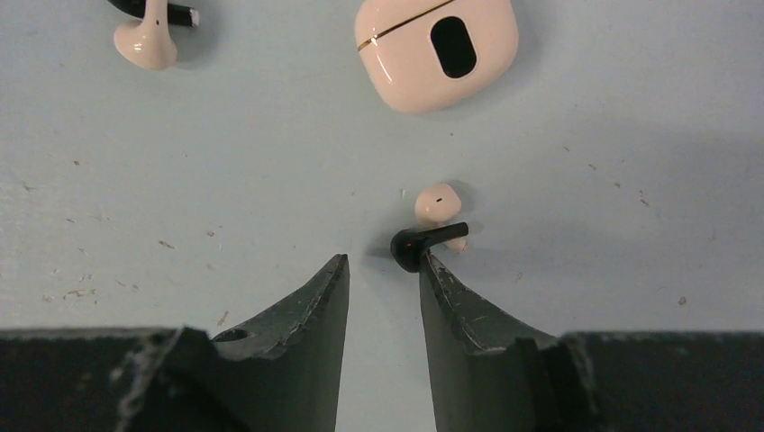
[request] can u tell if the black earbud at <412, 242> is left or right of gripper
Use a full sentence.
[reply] To line up with the black earbud at <412, 242>, the gripper must shift right.
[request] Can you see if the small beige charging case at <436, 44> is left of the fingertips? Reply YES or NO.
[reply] NO
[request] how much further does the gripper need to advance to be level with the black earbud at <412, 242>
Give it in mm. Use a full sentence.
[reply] Along the tool axis, the black earbud at <412, 242> sits beyond the tool tip by 7 mm.
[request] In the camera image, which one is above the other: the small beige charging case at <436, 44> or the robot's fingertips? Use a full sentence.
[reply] In the camera image, the small beige charging case at <436, 44> is above the robot's fingertips.
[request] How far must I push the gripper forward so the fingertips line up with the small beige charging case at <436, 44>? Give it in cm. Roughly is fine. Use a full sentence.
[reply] Along the gripper's pointing direction, the small beige charging case at <436, 44> lies ahead of the fingertips by 4 cm.
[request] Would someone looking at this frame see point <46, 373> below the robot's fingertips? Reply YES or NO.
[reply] YES.
